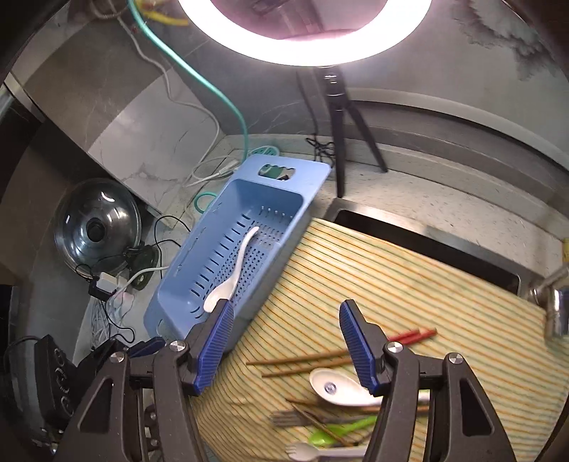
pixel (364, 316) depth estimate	238 mm.
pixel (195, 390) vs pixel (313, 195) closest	Pixel (195, 390).
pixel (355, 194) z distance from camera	363 mm.
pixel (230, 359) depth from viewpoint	281 mm.
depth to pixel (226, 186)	378 mm.
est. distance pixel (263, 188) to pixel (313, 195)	100 mm.
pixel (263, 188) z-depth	350 mm.
